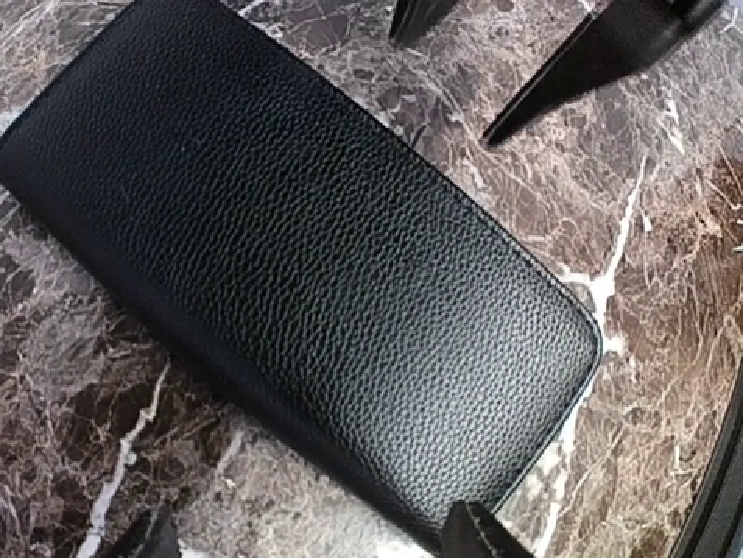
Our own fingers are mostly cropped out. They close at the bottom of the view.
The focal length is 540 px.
What is the distance between the camera and the black pebble-grained case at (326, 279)? Measure in cm. Tell me briefly.
Close to 16.5 centimetres.

How far does the black pebble-grained case sit to either side of the jaws? Measure in cm. Tell me briefly.
Something like 0.5 centimetres to the right.

